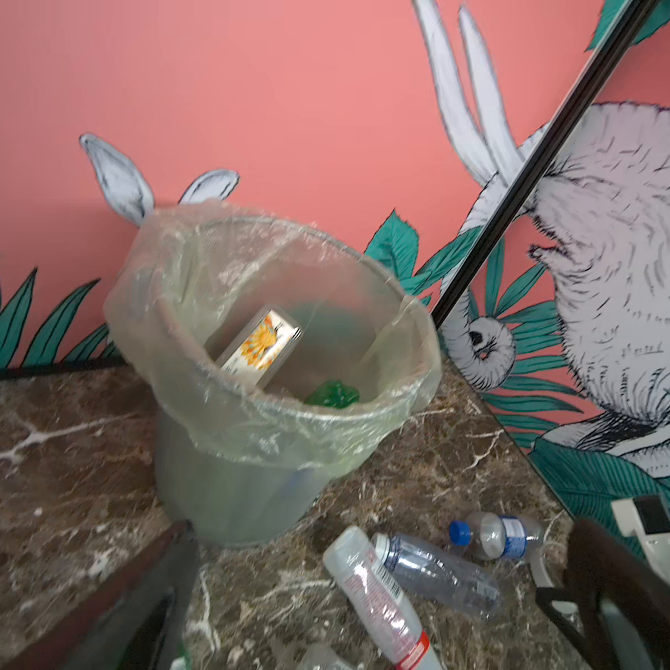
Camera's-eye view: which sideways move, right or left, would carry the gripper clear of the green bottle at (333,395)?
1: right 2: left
1
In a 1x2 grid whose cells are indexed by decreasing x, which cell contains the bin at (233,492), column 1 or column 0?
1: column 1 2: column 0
1
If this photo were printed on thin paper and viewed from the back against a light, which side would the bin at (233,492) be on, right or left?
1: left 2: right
2
